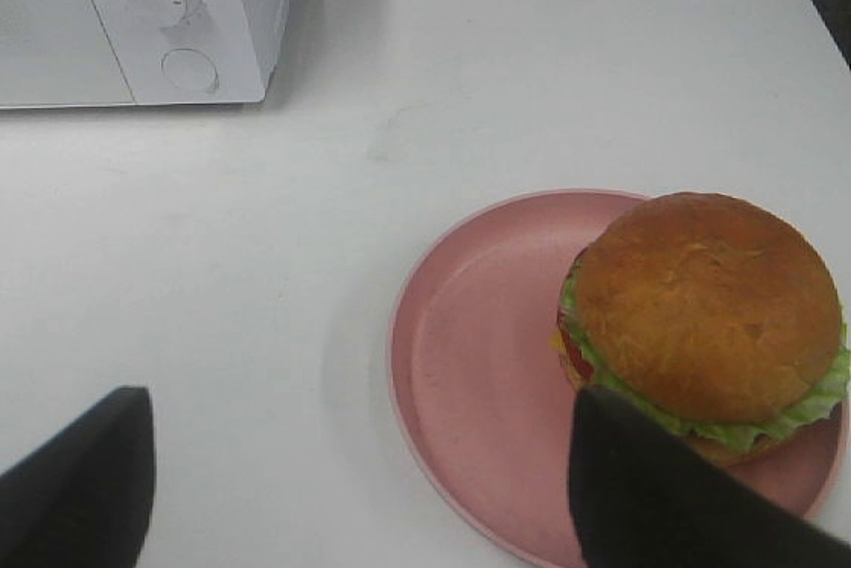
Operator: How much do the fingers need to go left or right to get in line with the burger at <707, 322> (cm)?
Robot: 13.4 right
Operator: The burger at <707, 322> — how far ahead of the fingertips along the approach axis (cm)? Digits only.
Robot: 15.8
